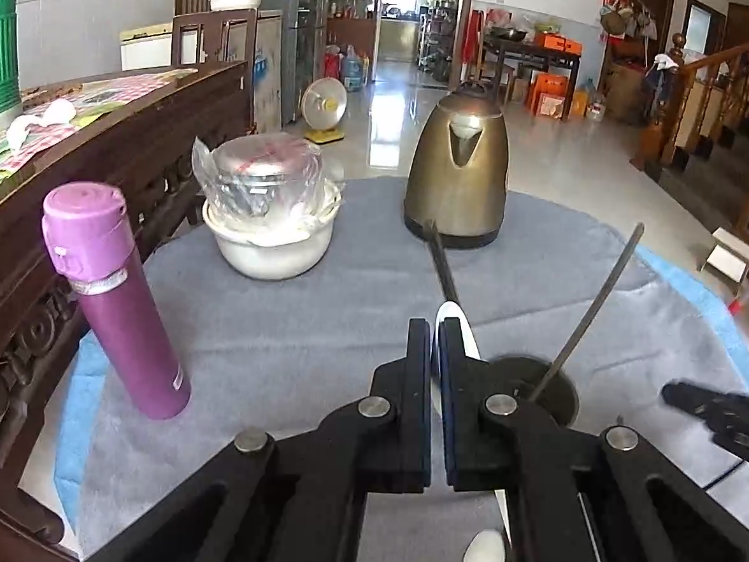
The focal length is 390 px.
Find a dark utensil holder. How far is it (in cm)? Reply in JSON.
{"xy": [534, 387], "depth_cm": 27.0}
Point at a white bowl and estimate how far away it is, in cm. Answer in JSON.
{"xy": [272, 253], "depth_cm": 42.7}
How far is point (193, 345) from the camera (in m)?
0.357
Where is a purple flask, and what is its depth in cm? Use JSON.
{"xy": [116, 301], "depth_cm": 20.6}
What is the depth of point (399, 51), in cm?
452.9
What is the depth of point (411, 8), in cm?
420.1
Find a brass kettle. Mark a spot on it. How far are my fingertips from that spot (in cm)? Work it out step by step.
Where the fingertips would meet: at (426, 329), depth ≈ 13.1 cm
Brass kettle: at (460, 187), depth ≈ 53.0 cm
Forward = object depth - fingertip depth = 53.0 - 13.1 = 39.9 cm
Right of the fingertips ≈ 4.6 cm
Down from the fingertips ≈ -9.0 cm
Distance = sqrt(forward^2 + right^2 + down^2) = sqrt(39.9^2 + 4.6^2 + (-9.0)^2) = 41.2 cm
